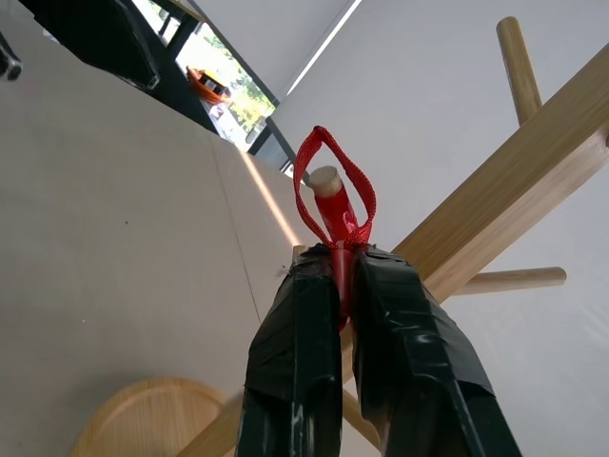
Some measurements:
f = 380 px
Find the depth of the red keychain near (335, 195).
~3.8 in
Find the depth of the tree stand near (533, 162).
~4.4 in
Find the depth of the surface at (267, 321).
~2.7 in
